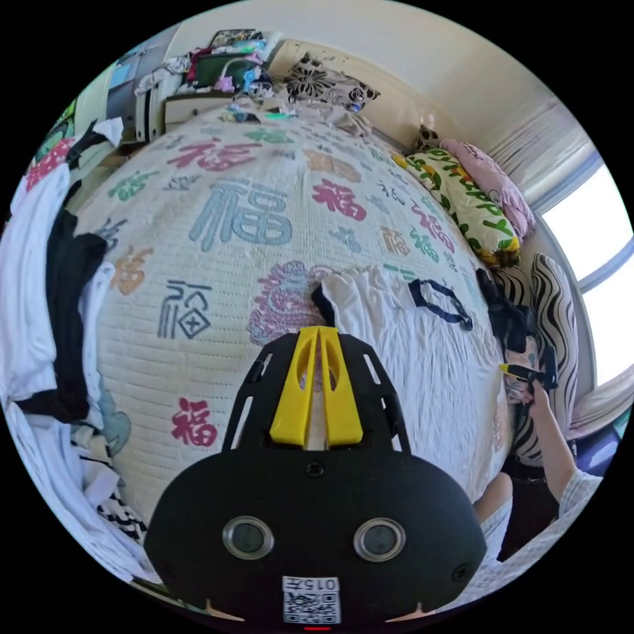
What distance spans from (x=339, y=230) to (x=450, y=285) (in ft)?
1.279

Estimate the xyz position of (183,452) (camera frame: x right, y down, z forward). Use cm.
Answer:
(-16.2, 15.4, 15.1)

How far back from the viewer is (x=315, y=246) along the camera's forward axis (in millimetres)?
322

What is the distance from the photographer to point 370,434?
0.061 meters

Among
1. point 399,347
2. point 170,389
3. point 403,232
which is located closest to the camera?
point 170,389

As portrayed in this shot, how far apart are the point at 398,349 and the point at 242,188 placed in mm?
437

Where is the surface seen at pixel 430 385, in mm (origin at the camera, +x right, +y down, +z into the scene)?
(222, 124, 320)

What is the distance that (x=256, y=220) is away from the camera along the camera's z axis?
0.953ft

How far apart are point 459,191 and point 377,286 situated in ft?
4.228

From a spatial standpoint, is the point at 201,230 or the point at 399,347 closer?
the point at 201,230

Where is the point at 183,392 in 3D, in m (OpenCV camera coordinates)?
(-0.161, 0.081, 0.174)

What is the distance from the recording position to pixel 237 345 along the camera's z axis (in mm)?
217

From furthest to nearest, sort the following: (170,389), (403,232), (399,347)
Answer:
(403,232) > (399,347) > (170,389)

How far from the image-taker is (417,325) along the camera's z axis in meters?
0.355

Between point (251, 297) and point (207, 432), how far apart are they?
0.602 feet

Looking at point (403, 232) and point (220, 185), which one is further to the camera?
point (403, 232)

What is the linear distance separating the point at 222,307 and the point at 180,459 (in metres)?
0.204

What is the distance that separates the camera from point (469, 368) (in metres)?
0.404

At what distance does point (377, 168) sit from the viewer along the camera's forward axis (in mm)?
661

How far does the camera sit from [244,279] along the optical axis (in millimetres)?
248

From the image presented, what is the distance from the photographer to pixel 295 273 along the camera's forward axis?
28.5 centimetres

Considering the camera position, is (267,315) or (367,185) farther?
(367,185)

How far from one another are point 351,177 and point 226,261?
53.4 centimetres
